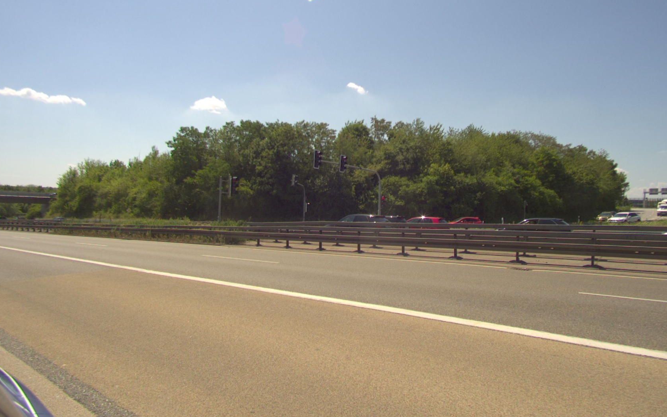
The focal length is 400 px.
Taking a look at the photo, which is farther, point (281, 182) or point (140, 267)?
point (281, 182)

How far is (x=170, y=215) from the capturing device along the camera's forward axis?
63193 millimetres

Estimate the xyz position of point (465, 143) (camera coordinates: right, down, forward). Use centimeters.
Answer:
(2044, -987, 6100)

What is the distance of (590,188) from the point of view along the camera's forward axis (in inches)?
2547

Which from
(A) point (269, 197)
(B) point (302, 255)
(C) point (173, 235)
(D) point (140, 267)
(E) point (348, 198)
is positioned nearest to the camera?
(D) point (140, 267)

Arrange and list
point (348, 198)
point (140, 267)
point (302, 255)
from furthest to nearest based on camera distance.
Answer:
1. point (348, 198)
2. point (302, 255)
3. point (140, 267)

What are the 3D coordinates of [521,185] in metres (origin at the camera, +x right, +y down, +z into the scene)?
(28.67, -3.37, 59.86)

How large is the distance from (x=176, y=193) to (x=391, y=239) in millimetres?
55931

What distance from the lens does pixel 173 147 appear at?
231 ft

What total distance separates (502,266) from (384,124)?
58.6 m

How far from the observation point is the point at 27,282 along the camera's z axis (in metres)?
8.52

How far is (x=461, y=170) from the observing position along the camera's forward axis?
58.8 metres

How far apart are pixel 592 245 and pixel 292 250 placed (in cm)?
1130

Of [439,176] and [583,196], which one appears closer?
[439,176]

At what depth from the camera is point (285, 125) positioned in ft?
218

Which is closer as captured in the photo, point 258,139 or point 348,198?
point 348,198

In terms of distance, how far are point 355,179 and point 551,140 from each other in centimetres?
4074

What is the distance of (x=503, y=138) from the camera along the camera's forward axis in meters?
73.5

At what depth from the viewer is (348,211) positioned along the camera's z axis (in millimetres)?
54848

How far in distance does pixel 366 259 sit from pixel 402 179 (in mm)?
45773

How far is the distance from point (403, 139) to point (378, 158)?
5.73 m

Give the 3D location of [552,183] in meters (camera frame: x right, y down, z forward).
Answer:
(34.18, -3.75, 61.21)

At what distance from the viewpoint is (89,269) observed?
34.8 feet
